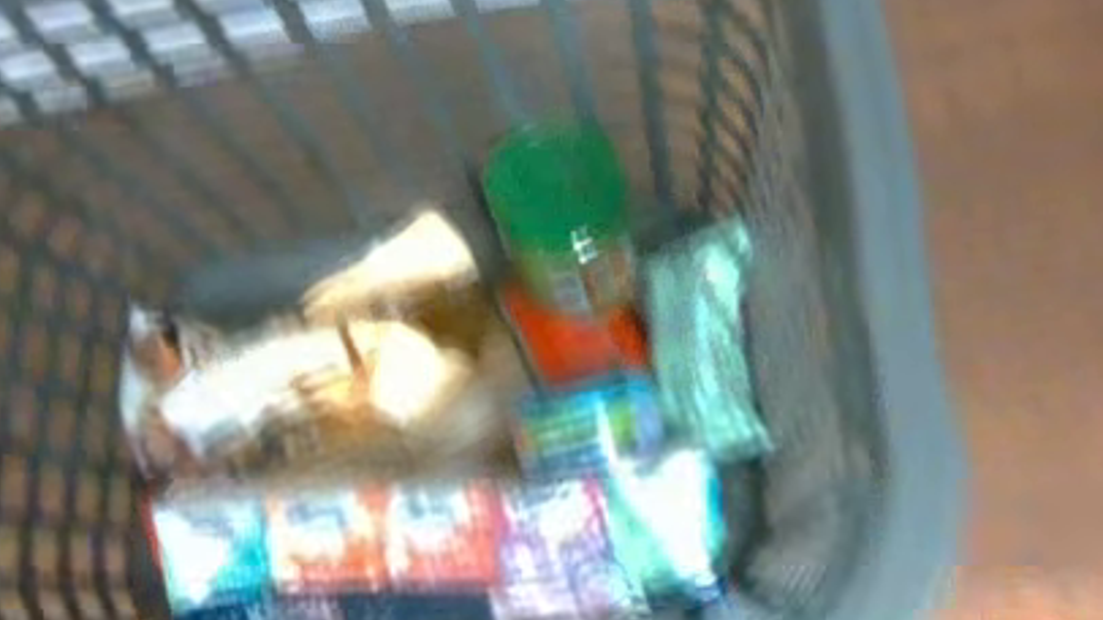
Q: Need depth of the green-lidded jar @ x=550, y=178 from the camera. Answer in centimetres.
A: approximately 43.5cm
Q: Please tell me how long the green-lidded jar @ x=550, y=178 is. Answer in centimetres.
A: approximately 9.3cm
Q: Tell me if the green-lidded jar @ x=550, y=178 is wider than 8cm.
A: no
